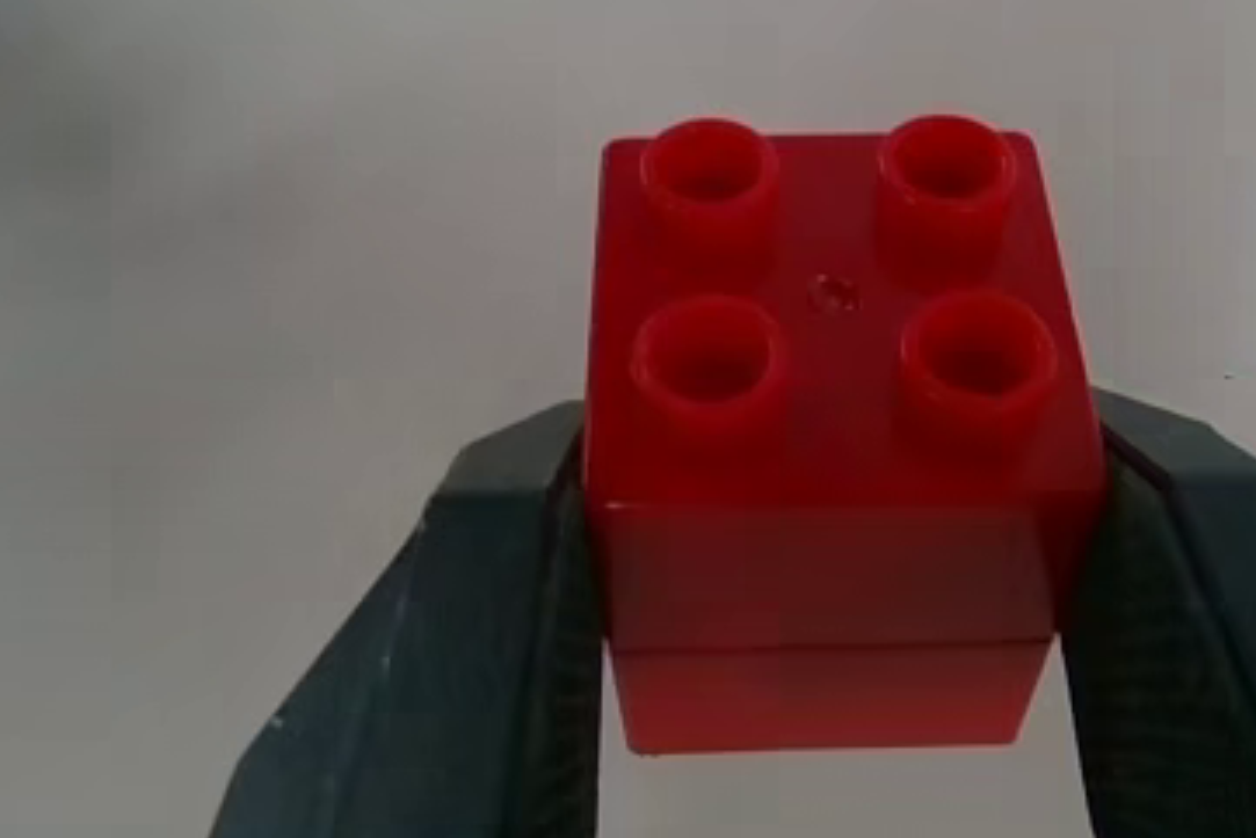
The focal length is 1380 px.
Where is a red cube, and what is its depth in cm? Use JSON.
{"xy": [843, 429], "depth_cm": 8.3}
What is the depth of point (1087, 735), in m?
0.09
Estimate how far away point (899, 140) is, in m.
0.09
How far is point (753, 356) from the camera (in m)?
0.08
